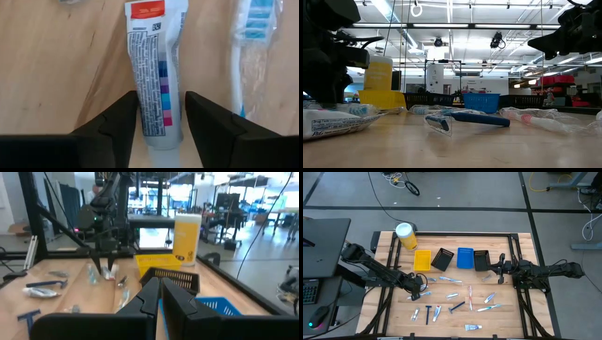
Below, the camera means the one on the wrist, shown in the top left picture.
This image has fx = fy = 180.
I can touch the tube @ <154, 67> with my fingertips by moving 5 mm to the left, 25 mm up and 10 mm back.
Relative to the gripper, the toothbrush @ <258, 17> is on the right.
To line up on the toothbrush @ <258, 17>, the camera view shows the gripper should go up.
